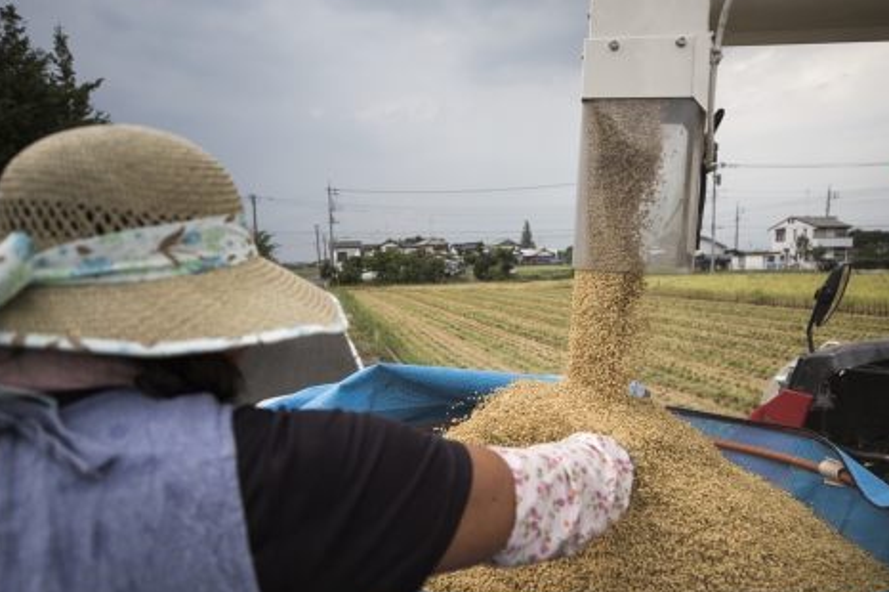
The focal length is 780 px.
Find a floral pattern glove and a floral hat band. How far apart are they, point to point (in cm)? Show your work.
Floral pattern glove: at (565, 497), depth: about 84.0 cm
Floral hat band: at (48, 268), depth: about 69.5 cm
Offset across the image: about 52.5 cm
Depth offset = 84.0 - 69.5 = 14.5 cm
Straight-line distance = sqrt(offset across the image^2 + depth offset^2) = sqrt(52.5^2 + 14.5^2) = 54.5 cm
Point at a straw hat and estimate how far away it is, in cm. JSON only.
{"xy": [123, 203], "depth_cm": 70.6}
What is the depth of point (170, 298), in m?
0.726
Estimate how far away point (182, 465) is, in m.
0.645
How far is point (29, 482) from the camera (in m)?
0.631
